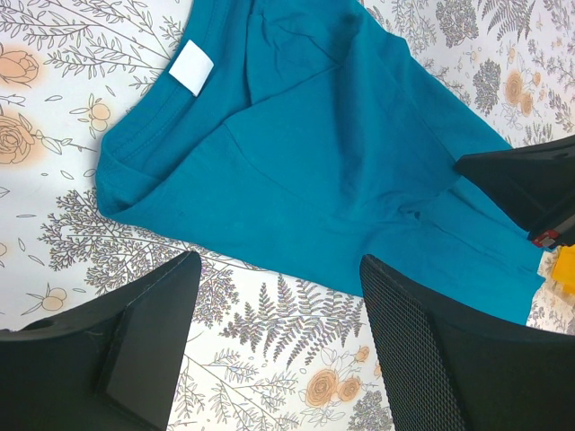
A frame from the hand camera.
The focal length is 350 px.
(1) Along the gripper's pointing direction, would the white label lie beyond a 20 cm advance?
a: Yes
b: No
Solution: b
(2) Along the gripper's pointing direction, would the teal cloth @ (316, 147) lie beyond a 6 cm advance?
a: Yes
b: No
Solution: a
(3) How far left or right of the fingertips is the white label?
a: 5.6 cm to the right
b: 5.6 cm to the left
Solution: b
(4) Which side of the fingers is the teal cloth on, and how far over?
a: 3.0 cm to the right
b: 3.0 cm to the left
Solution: a
